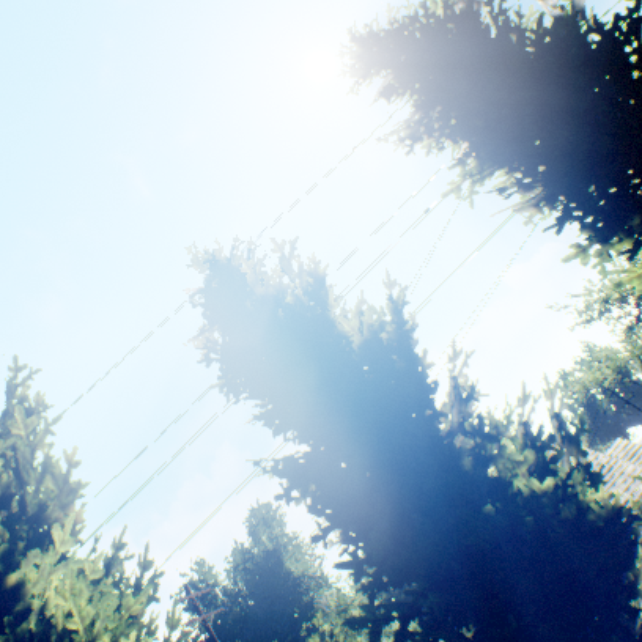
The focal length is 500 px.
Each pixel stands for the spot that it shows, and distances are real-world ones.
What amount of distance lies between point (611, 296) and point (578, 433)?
58170 mm

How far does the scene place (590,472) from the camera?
18.7 ft

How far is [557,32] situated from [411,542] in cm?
717

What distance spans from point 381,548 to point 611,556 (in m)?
2.03

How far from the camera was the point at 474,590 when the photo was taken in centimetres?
496

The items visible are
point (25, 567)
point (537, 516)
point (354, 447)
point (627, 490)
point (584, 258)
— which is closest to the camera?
point (537, 516)

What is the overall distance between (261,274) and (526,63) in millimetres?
4714

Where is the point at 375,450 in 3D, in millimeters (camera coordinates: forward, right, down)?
(5792, 529, 1339)

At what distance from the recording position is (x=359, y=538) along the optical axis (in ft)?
21.2

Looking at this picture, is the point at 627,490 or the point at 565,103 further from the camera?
the point at 627,490

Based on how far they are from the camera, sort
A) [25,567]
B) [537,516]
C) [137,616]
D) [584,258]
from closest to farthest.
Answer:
[537,516]
[25,567]
[137,616]
[584,258]

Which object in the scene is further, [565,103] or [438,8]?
[438,8]

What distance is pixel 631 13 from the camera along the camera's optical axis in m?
6.89

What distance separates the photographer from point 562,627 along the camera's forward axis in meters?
5.19

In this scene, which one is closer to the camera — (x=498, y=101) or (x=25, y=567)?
(x=25, y=567)

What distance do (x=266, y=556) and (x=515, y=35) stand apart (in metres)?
77.3

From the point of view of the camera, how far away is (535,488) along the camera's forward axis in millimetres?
4736

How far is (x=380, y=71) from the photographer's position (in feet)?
32.7

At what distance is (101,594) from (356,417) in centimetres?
418

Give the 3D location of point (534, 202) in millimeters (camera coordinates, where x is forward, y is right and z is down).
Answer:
(8431, 3337, -1968)

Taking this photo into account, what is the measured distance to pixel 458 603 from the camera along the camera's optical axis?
188 inches

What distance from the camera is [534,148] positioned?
7820 millimetres

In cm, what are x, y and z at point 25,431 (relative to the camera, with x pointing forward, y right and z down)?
(708, -432, 160)
